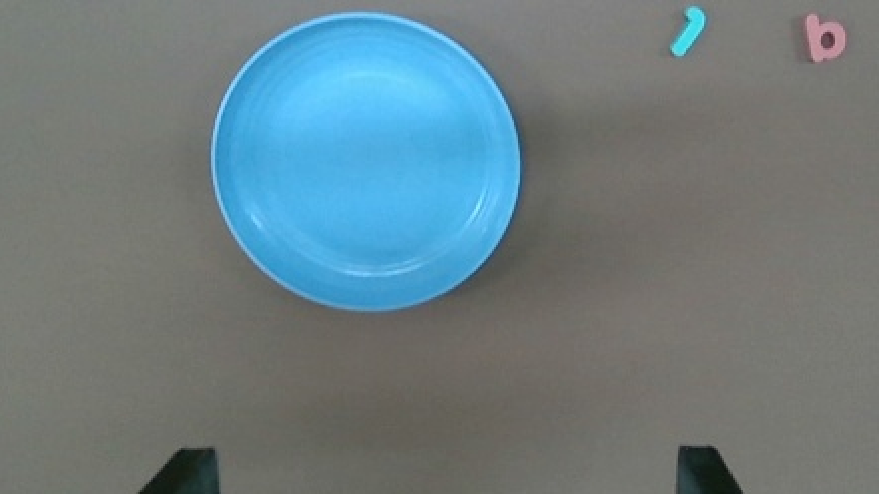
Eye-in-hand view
* **required vertical fingertip shift to the blue plate at (364, 163), wrist frame:** 3 cm up.
* **the blue plate at (364, 163) left or right of hand:** Left.
